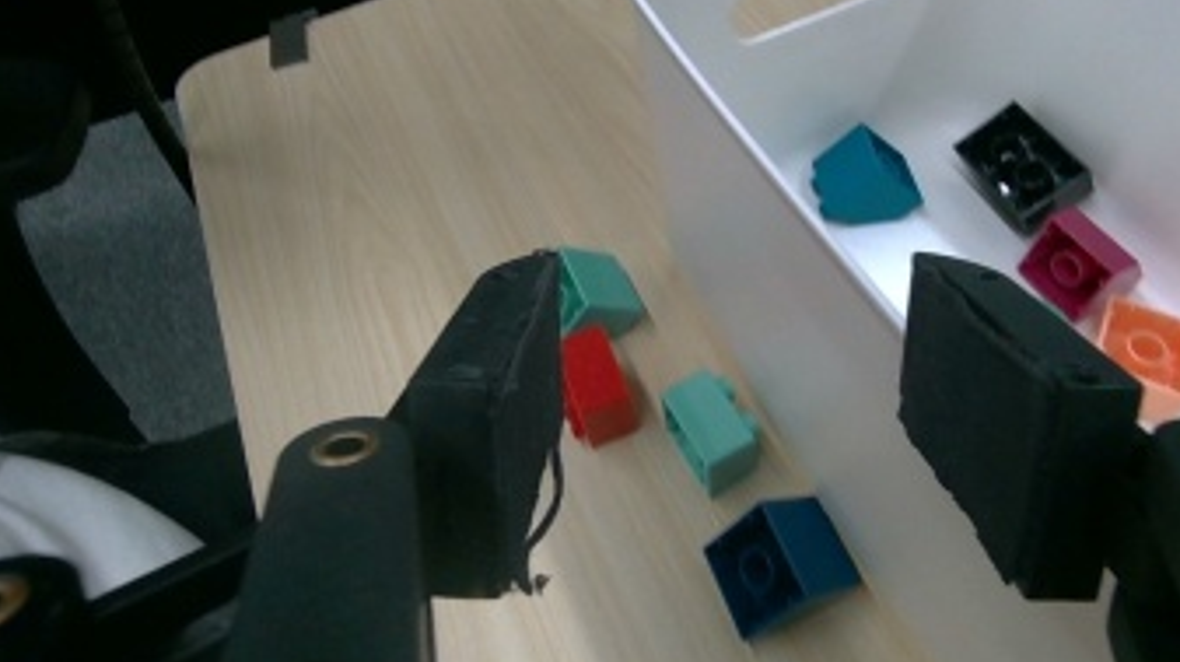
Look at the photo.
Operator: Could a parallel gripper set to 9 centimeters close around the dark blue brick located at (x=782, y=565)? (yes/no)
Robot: yes
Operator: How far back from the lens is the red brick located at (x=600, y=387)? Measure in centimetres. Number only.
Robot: 26.4
